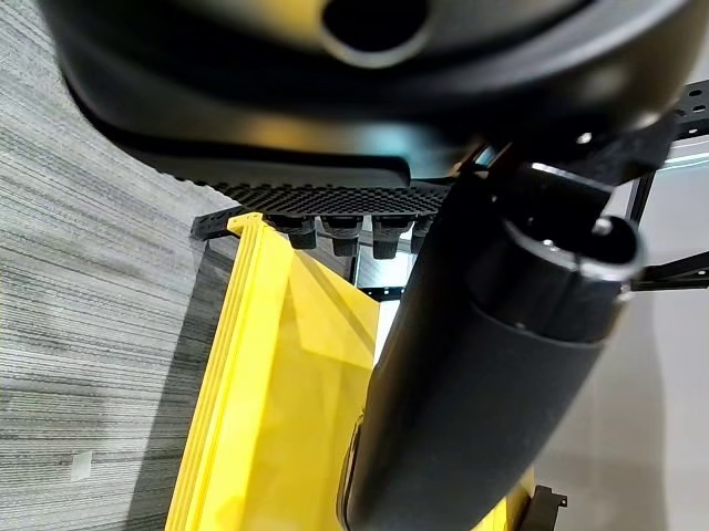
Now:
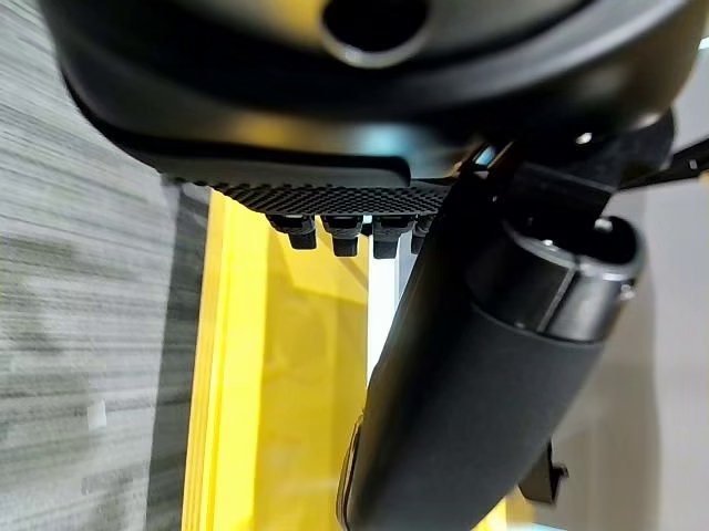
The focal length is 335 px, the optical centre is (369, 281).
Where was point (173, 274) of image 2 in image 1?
[185, 323]
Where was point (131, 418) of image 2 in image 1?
[115, 471]
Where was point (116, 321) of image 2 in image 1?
[121, 367]
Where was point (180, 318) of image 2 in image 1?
[183, 368]
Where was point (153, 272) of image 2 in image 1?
[166, 320]
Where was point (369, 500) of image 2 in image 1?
on the gripper
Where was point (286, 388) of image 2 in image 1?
[279, 459]
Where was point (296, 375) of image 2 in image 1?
[291, 444]
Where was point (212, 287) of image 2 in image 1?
[221, 345]
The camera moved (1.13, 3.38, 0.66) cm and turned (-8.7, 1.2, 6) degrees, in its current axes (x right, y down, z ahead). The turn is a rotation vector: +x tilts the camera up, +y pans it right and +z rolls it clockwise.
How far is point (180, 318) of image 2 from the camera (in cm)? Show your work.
Match in image 1: (183, 368)
Lens distortion: small
Corrected for the turn = (183, 368) rotated by (8.7, -1.2, -6) degrees = (187, 335)
Parallax in y = 335 − 318 = 17 px
Pixels from centre = 335 − 281 = 54 px
Depth = (focal length × move down − pixels from centre × move ahead) ÷ parallax = (335 × 3.38 − 54 × 0.66) ÷ 17 = (1132.3 − 35.64) ÷ 17 = 1096.66 ÷ 17 = 64.5 cm
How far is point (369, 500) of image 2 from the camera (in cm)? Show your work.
Match in image 1: it moves with the camera, so can't triangulate
Depth ≈ 8.2 cm
